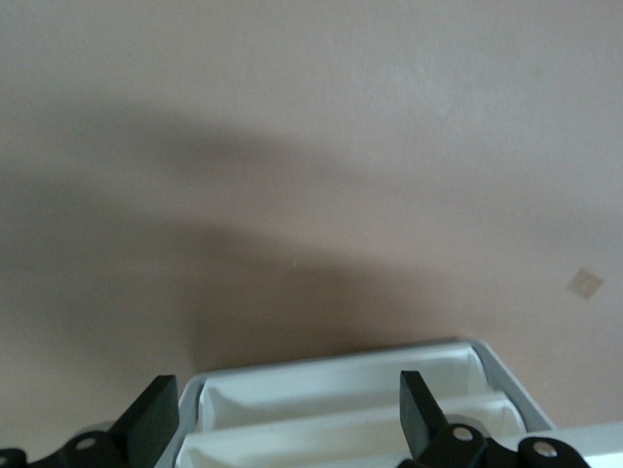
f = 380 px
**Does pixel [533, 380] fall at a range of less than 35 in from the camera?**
yes

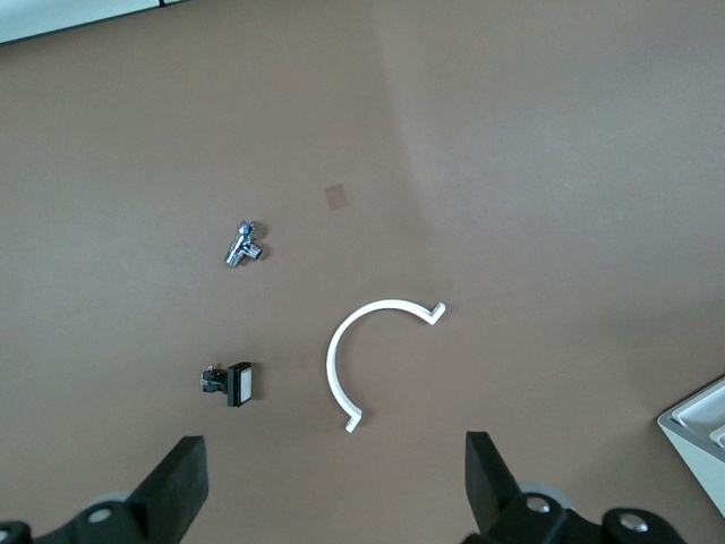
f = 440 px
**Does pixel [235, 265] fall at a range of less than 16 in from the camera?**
no

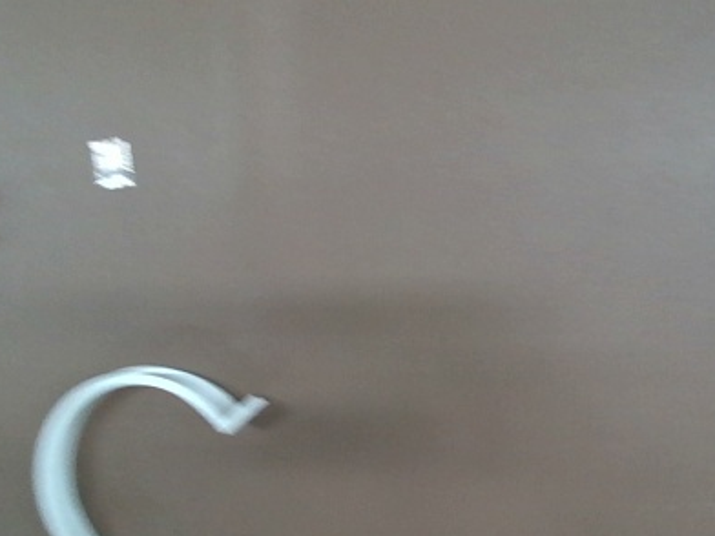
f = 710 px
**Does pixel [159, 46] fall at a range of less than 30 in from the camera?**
yes

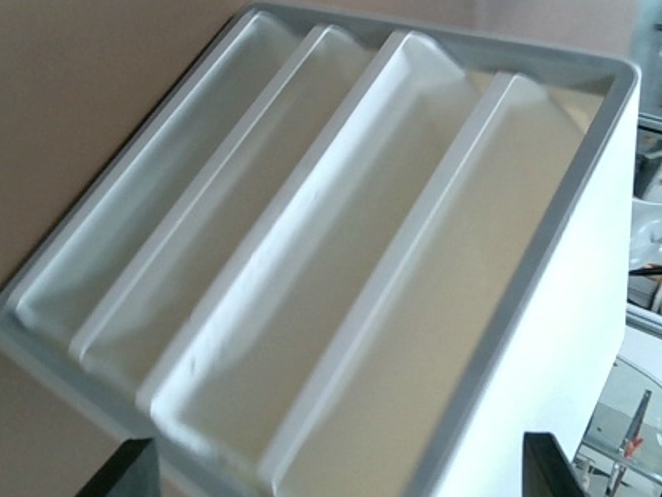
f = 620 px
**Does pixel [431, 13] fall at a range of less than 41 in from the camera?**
yes

